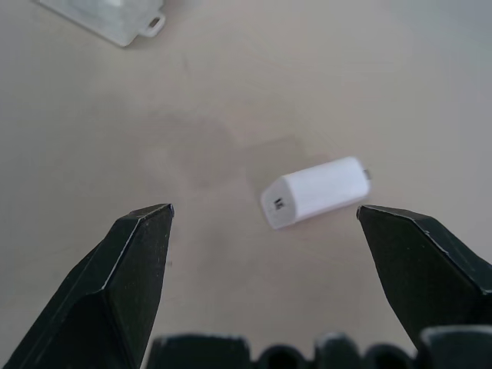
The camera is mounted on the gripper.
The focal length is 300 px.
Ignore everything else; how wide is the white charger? 2.3 cm.
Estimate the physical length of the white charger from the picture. 5.8 cm.
